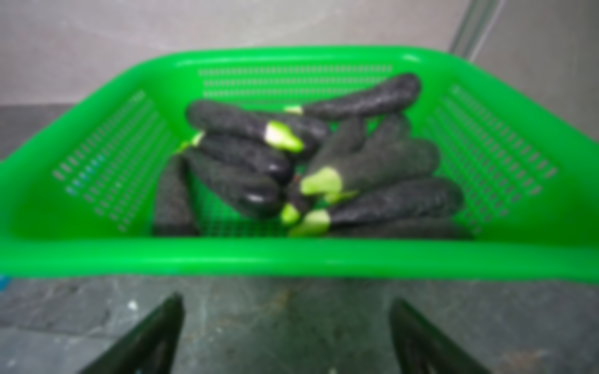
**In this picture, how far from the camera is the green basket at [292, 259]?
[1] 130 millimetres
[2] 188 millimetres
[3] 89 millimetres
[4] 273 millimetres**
3

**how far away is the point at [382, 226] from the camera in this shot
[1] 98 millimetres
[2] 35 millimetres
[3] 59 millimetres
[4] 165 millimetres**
4

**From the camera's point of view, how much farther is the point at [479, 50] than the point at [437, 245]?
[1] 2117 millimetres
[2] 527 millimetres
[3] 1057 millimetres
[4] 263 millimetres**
4

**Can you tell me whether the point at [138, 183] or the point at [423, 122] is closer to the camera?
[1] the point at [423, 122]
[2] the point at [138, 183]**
2

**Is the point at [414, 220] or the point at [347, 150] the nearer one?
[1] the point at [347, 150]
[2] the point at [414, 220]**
2

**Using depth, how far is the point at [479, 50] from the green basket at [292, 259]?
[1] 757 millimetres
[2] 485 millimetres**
2

